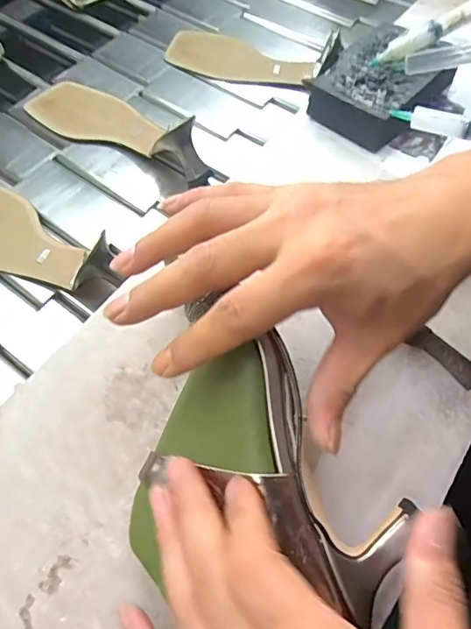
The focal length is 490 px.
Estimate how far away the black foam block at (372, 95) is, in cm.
43.8
